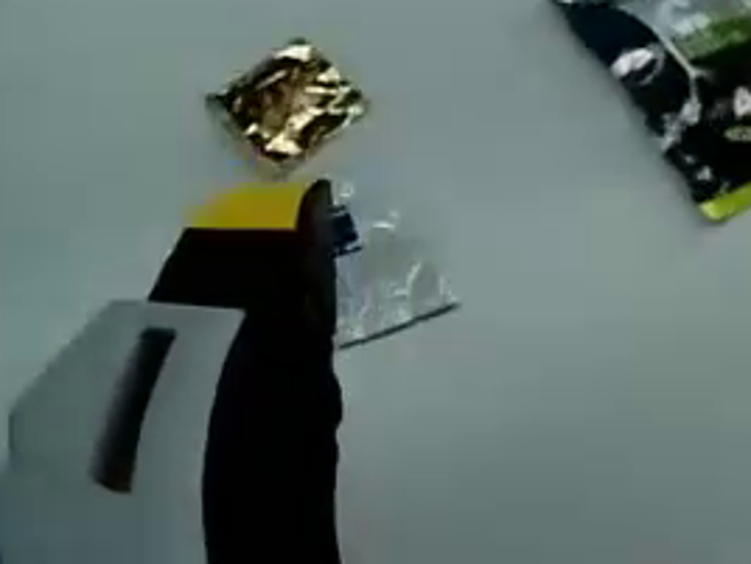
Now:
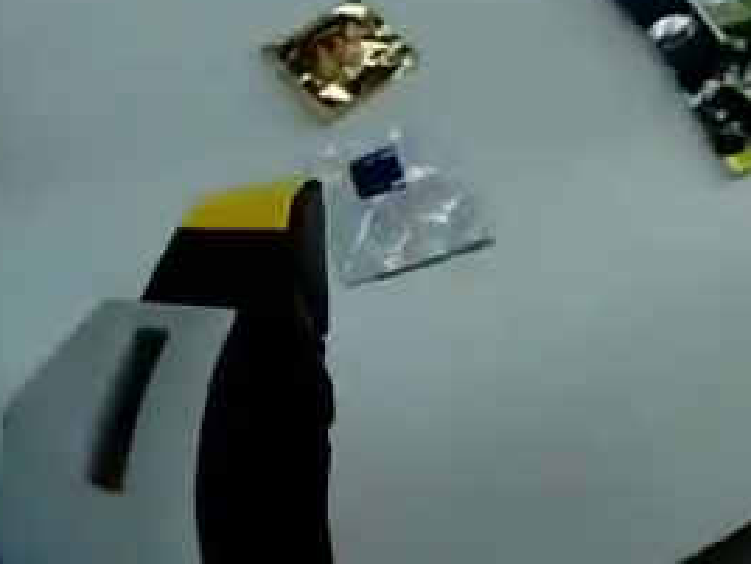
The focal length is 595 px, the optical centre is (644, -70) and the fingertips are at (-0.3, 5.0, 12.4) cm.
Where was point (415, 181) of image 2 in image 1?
[371, 242]
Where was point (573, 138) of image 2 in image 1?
[536, 189]
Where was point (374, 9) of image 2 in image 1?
[319, 52]
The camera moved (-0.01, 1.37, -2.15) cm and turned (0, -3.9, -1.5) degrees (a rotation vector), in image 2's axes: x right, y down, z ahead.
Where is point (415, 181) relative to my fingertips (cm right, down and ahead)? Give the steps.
Same point in image 1: (371, 242)
Lens distortion: too large to triangulate
Depth ~ 21.3 cm
Right of the camera ~ -9.3 cm
Down from the camera ~ 10.2 cm
From the fingertips = (right, down, depth) - fingertips = (-9.3, 10.2, 21.3) - (-0.3, 5.0, 12.4) = (-9.0, 5.2, 8.9) cm
Would closing now pinch that exact spot? no
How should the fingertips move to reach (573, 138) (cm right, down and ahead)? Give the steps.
Same point in image 1: (536, 189)
Lens distortion: too large to triangulate
Depth ~ 24.5 cm
Right of the camera ~ -3.1 cm
Down from the camera ~ 9.0 cm
From the fingertips = (right, down, depth) - fingertips = (-3.1, 9.0, 24.5) - (-0.3, 5.0, 12.4) = (-2.8, 4.0, 12.1) cm
Would closing now pinch that exact spot? no
